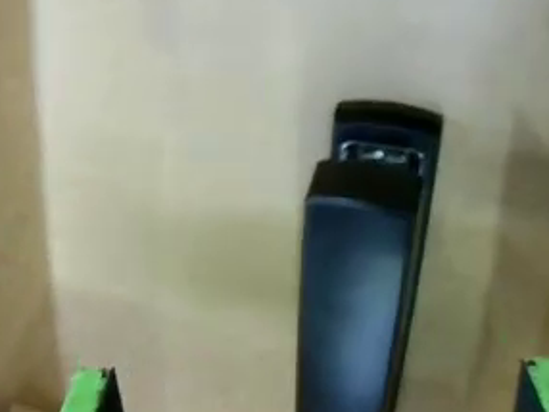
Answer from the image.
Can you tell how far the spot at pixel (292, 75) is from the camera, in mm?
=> Maybe 207 millimetres.
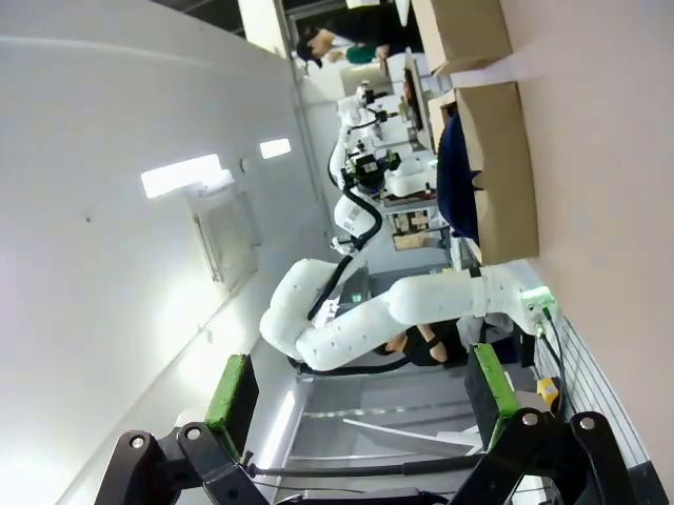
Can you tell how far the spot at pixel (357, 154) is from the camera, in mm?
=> Maybe 999 millimetres.
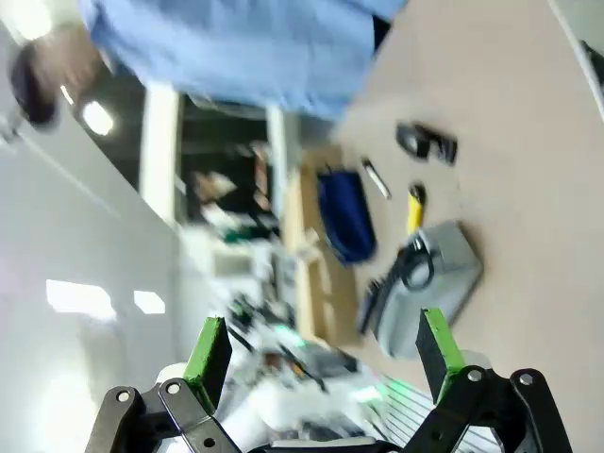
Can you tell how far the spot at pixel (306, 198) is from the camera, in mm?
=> Maybe 966 millimetres.
